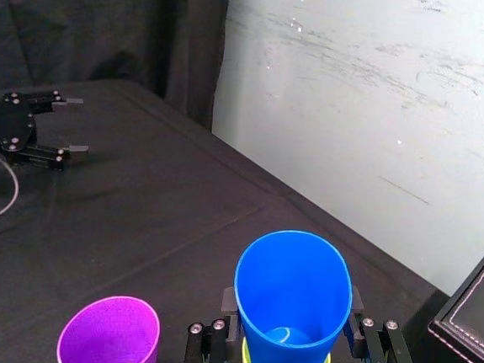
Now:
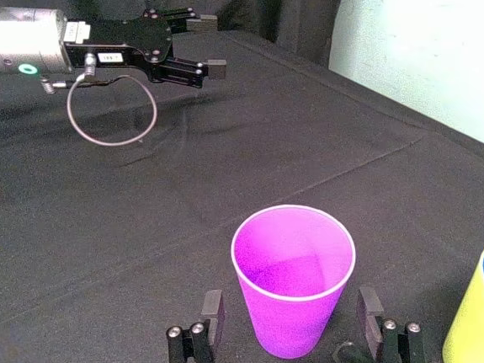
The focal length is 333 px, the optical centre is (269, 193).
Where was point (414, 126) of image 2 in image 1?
[266, 191]
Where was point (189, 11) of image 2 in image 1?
[55, 94]
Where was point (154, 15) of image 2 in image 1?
[16, 100]
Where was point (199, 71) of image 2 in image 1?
[59, 158]
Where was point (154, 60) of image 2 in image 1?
[12, 148]
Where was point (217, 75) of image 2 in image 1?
[79, 158]
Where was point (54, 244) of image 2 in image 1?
out of view
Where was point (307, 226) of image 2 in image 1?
[132, 311]
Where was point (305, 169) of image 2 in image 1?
[165, 236]
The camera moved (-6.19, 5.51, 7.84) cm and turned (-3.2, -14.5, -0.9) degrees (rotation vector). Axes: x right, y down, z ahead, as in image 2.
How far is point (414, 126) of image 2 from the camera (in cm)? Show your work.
Same point in image 1: (266, 191)
Lens distortion: small
With the camera's turn undone = (266, 191) rotated by (3.2, 14.5, 0.9) degrees = (352, 173)
Disparity in x = 352 - 414 = -62 px
Pixels from centre = 352 - 269 = 83 px
Depth = (focal length × move right - pixels from centre × move ahead) / disparity = (333 × (-6.19) - 83 × 7.84) / (-62) = (-2061.27 - 650.72) / (-62) = -2711.99 / (-62) = 43.7 cm
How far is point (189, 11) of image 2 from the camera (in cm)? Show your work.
Same point in image 1: (55, 94)
Lens distortion: small
With the camera's turn undone = (55, 94) rotated by (3.2, 14.5, 0.9) degrees = (158, 84)
Disparity in y = 84 - 11 = 73 px
Pixels from centre = 84 - 193 = -109 px
Depth = (focal length × move down - pixels from centre × move ahead) / disparity = (333 × 5.51 - (-109) × 7.84) / 73 = (1834.83 - (-854.56)) / 73 = 2689.39 / 73 = 36.8 cm
